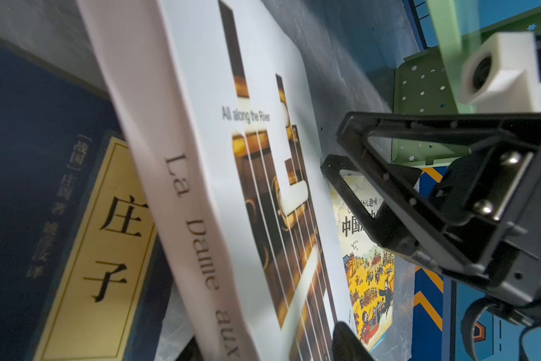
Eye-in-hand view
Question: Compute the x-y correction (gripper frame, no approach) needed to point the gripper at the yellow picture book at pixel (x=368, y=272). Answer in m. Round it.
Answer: Right by 0.13 m; down by 0.14 m

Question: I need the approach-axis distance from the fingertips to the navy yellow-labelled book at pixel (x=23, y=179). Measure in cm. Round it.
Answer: 2 cm

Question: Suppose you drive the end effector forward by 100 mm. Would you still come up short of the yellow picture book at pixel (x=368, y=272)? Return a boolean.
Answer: True

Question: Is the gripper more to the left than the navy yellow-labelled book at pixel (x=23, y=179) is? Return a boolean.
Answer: False

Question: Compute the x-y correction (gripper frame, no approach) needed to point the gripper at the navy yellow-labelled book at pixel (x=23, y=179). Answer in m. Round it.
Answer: Left by 0.10 m; up by 0.06 m

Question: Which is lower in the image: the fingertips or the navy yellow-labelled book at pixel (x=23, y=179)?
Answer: The fingertips

